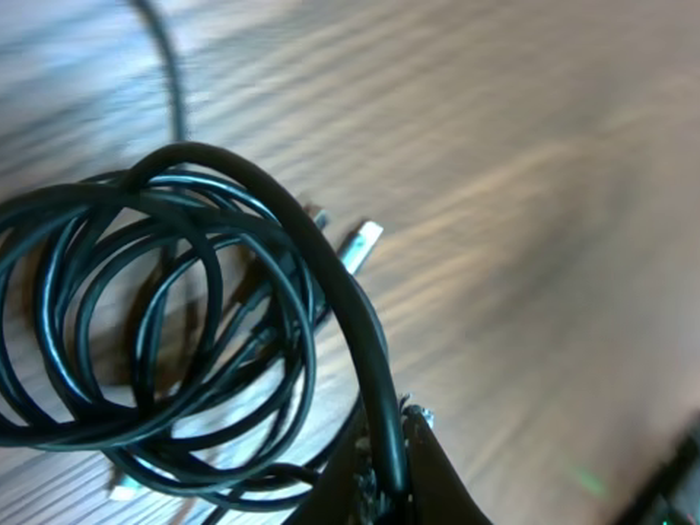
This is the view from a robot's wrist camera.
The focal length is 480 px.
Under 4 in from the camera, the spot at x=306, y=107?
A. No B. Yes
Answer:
A
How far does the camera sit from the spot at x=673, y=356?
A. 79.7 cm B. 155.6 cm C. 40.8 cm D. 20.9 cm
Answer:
C
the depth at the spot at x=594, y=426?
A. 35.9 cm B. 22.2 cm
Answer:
A
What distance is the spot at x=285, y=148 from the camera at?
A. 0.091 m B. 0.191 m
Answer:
B
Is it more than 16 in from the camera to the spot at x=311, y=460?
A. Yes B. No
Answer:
B
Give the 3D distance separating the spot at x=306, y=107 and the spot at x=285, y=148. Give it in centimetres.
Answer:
1.9 cm
